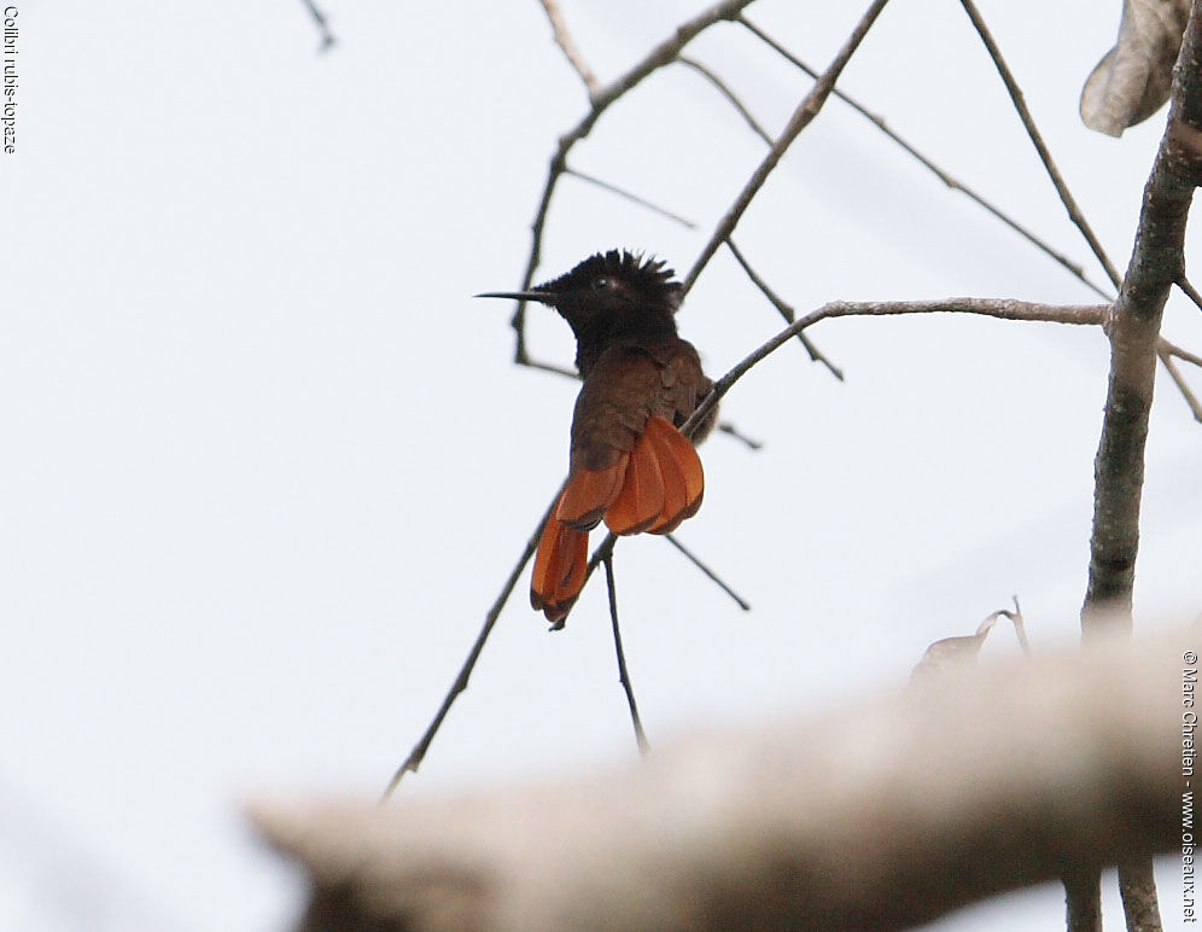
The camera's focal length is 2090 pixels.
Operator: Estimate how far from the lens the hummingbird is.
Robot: approximately 41 cm
